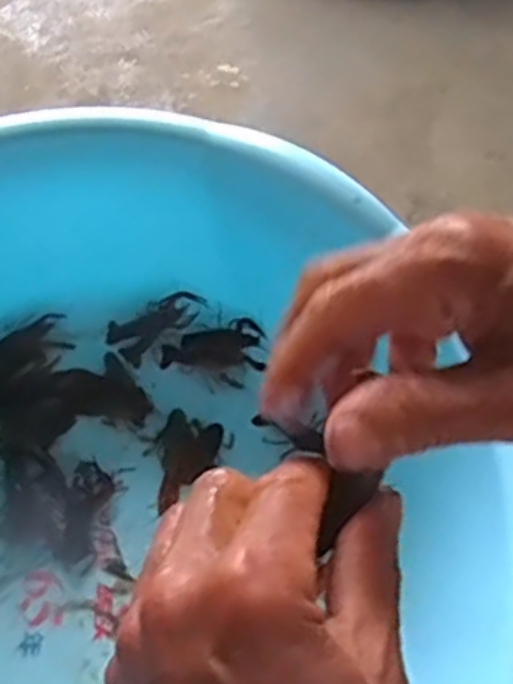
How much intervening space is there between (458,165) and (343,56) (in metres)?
0.185

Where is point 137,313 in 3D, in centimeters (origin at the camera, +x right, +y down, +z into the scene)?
(-11.0, -2.7, 75.4)

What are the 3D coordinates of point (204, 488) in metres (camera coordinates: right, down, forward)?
(-0.018, 0.046, 0.275)

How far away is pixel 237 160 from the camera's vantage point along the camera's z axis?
0.602 metres

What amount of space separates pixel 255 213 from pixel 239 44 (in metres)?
0.373

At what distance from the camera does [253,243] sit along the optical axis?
0.665 meters

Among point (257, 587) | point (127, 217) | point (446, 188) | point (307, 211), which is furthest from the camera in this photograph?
point (446, 188)

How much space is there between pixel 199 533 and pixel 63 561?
0.450 meters

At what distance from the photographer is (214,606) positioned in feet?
0.751

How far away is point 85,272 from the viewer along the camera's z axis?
728 millimetres

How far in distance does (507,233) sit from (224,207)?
41.6cm

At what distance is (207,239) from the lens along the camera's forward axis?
68.3 cm

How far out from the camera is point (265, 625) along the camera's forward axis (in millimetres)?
226

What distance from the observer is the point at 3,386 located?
714 millimetres

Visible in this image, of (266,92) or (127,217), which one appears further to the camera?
(266,92)

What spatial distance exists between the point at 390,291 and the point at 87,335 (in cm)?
52.6

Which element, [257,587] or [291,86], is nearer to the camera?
[257,587]

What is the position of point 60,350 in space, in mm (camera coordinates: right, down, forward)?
(-178, 7, 738)

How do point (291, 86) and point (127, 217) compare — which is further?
point (291, 86)

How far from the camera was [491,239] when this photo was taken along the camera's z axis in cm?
24.7

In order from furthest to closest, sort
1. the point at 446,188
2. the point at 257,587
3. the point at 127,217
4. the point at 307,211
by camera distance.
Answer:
the point at 446,188
the point at 127,217
the point at 307,211
the point at 257,587

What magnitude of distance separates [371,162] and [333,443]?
2.146 feet

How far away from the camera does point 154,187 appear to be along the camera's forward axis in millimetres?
651
